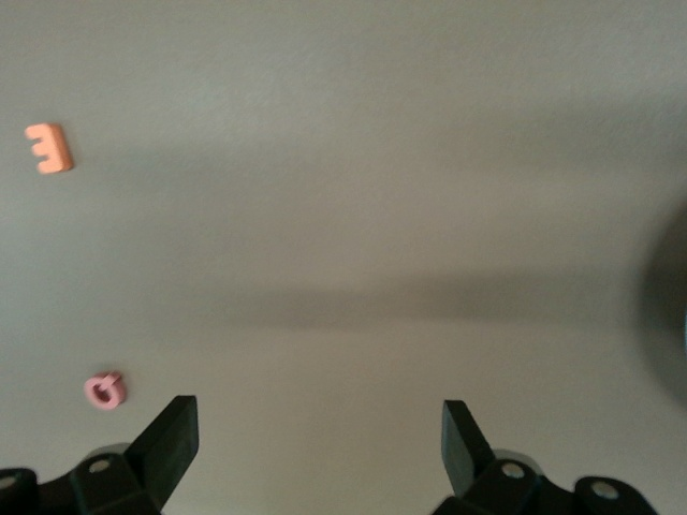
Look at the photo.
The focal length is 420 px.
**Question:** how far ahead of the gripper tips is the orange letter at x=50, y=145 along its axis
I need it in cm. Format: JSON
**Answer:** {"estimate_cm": 12.8}

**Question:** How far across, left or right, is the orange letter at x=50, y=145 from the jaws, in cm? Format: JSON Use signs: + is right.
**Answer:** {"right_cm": -19.1}

